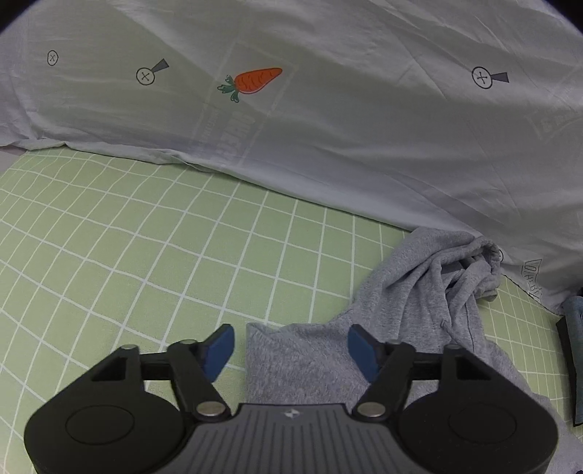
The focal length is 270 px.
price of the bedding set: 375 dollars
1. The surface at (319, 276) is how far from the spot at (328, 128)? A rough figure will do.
18 centimetres
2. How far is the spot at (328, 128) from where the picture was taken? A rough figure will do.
30 centimetres
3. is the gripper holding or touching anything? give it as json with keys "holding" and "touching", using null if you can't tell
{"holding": null, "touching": "grey fabric"}
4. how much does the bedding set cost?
375 dollars
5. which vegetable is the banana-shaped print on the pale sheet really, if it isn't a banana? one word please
carrot
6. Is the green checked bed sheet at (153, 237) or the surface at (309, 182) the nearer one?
the green checked bed sheet at (153, 237)
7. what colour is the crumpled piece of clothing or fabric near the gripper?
grey
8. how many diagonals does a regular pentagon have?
a regular pentagon has five diagonals.
